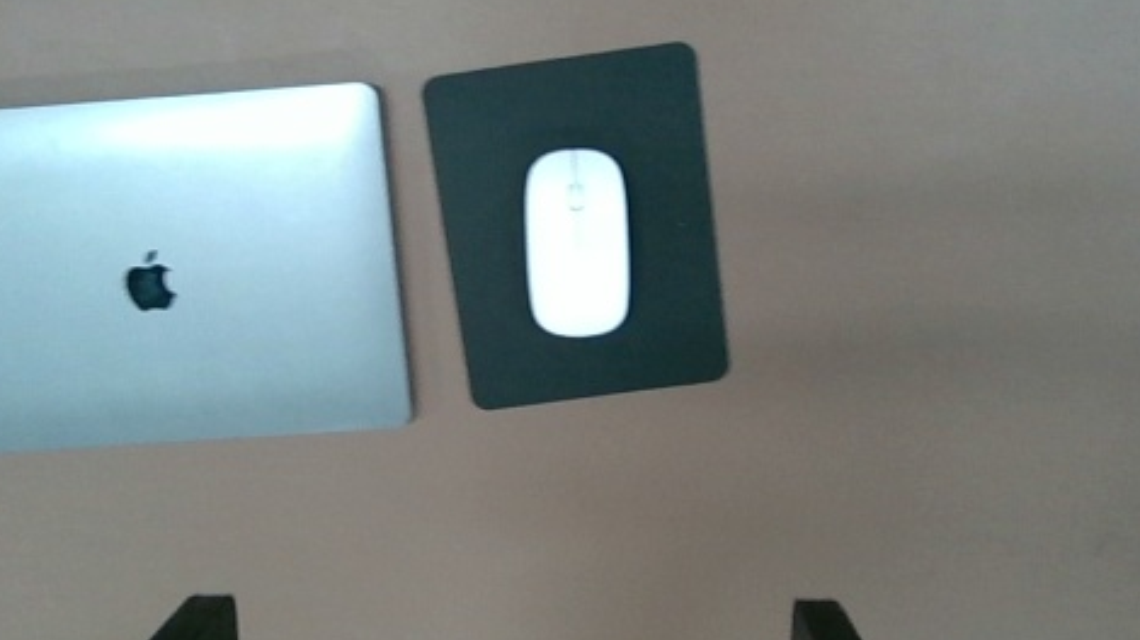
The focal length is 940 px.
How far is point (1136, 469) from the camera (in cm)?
60.8
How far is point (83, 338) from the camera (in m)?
0.58
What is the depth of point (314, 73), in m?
0.56
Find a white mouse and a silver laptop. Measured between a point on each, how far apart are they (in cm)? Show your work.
White mouse: at (573, 197), depth ~ 55.4 cm
Silver laptop: at (132, 270), depth ~ 57.2 cm
Gap in the image plane ~ 27.3 cm
Depth gap = 57.2 - 55.4 = 1.8 cm
Distance = sqrt(gap in the image plane**2 + depth gap**2) = sqrt(27.3**2 + 1.8**2) = 27.4 cm
